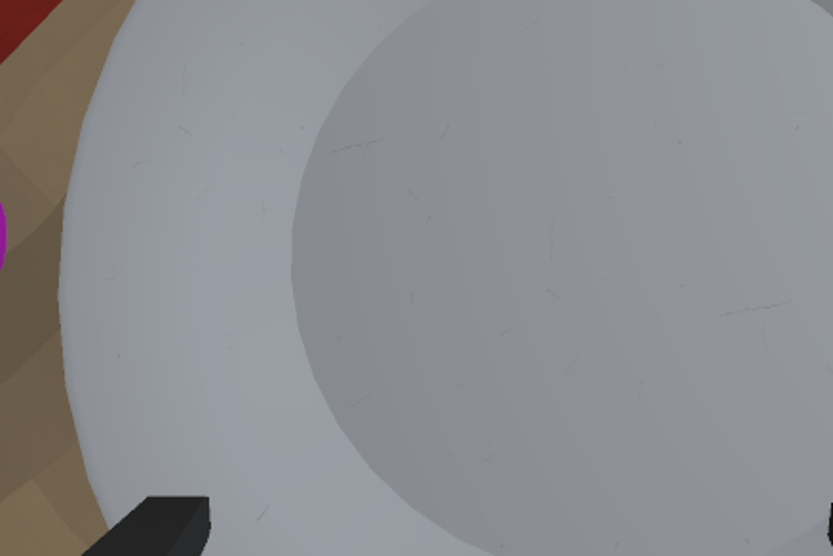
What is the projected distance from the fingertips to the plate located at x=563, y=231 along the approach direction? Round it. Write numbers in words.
Ten centimetres

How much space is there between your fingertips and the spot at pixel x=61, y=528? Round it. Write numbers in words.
Sixteen centimetres

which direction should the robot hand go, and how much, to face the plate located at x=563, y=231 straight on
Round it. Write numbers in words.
Right two centimetres, up two centimetres

